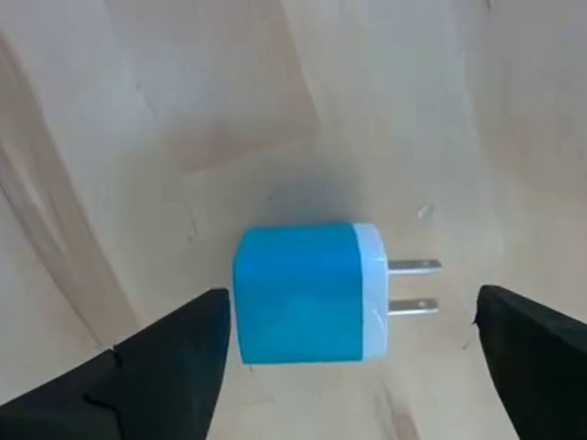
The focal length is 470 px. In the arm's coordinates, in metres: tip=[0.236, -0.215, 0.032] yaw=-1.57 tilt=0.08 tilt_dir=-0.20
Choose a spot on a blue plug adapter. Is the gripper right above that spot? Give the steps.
Blue plug adapter: pixel (307, 295)
Going straight down, the gripper lands at: (363, 301)
Offset right in the picture ≈ -0.014 m
Offset up in the picture ≈ 0.001 m
Picture right, in the arm's axes = (cos(yaw), sin(yaw)) = (cos(-1.57), sin(-1.57)) = (0.001, -1.000)
Picture up, in the arm's axes = (-sin(yaw), cos(yaw)) = (1.000, 0.001)
Move = offset right · picture right + offset up · picture up = -0.014 · (0.001, -1.000) + 0.001 · (1.000, 0.001) = (0.001, 0.014) m
New position = tip + move = (0.236, -0.215) + (0.001, 0.014) = (0.237, -0.201) m
Distance to move = √(0.001² + 0.014²) = 0.014 m
Lined up (within 0.02 m)? 0.014 < 0.02, so yes
